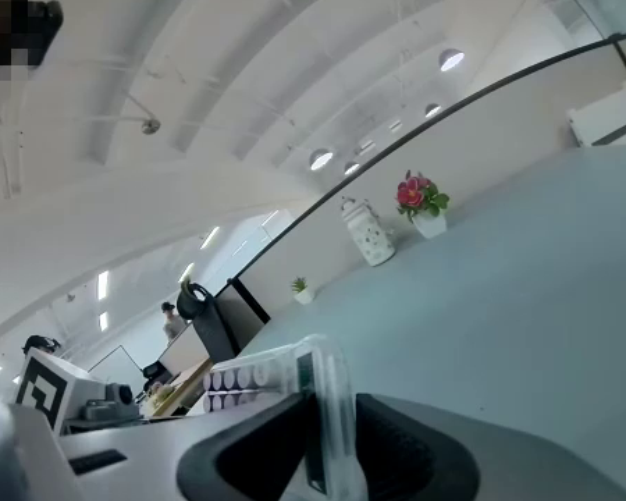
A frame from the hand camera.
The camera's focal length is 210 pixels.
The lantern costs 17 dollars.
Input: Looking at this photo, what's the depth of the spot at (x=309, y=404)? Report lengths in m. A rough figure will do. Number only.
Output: 0.1
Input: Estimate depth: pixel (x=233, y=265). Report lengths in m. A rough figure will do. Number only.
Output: 5.7
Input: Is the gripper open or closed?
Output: The gripper is mostly closed, with its fingers holding a clear plastic container.
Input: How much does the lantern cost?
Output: 17 dollars
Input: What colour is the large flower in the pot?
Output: The large flower is pinkish red.
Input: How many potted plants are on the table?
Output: There are two potted plants on the table.
